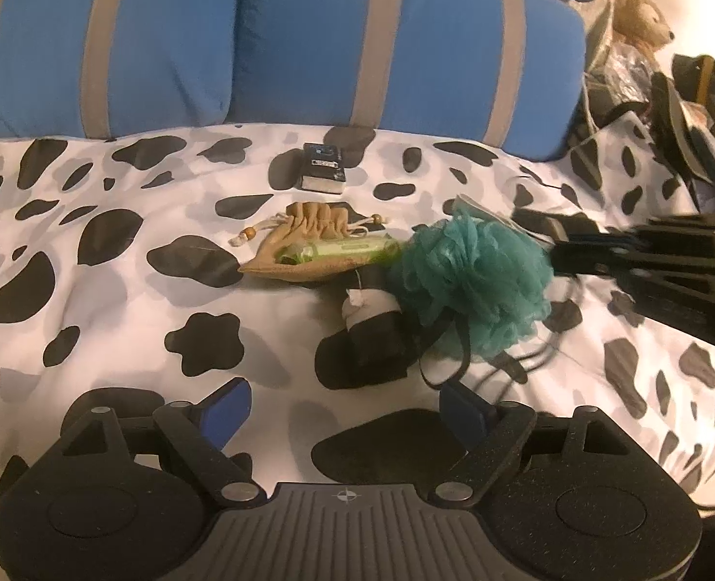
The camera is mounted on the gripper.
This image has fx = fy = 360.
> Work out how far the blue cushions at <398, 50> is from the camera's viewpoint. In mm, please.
424 mm
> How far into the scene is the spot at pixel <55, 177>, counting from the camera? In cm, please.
33.9 cm
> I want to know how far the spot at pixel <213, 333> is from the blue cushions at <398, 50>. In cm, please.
43.8 cm
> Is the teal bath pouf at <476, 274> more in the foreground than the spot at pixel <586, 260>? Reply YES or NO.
NO
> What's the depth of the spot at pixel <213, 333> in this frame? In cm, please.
25.3 cm
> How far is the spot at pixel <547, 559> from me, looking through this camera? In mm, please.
37 mm
